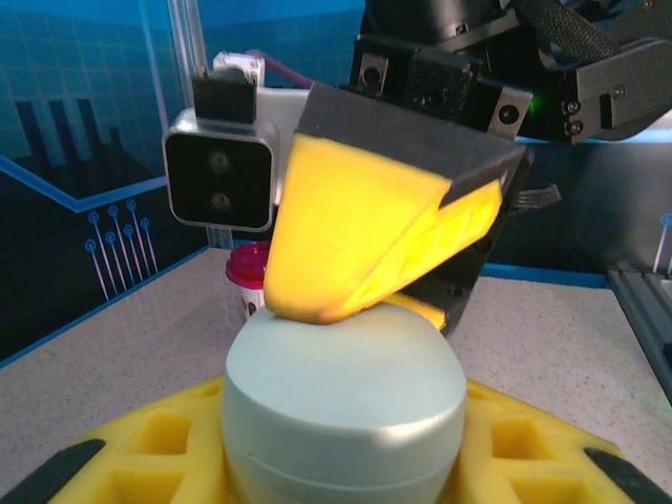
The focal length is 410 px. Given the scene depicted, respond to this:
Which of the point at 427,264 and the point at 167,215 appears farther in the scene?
the point at 167,215

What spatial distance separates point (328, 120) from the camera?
0.287ft

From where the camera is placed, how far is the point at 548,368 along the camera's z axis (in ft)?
1.42

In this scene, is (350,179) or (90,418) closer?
(350,179)

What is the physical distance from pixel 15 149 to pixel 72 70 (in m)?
0.14

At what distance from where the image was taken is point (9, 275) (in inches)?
20.61

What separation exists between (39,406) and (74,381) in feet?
0.13

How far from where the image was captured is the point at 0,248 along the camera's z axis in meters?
0.51

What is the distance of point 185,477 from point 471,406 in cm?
4.6

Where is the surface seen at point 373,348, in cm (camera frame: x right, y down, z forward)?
(0.6, 1.6, 6.6)

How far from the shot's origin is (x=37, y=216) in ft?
1.80

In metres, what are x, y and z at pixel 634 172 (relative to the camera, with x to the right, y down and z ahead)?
(0.432, -0.114, 0.584)

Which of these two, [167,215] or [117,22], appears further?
[167,215]

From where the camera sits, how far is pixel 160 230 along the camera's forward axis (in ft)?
2.47

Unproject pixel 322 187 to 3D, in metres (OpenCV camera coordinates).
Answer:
(-0.003, -0.012, 0.079)

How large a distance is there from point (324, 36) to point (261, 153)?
613mm

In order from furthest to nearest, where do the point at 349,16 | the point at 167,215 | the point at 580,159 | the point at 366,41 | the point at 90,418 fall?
the point at 167,215, the point at 349,16, the point at 580,159, the point at 90,418, the point at 366,41

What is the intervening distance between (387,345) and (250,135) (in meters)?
0.11

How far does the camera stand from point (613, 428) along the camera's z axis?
1.156ft

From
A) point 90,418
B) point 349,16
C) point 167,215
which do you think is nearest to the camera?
point 90,418

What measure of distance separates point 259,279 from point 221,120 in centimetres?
30.1

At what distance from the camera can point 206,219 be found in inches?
6.66

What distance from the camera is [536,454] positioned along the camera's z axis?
0.206ft
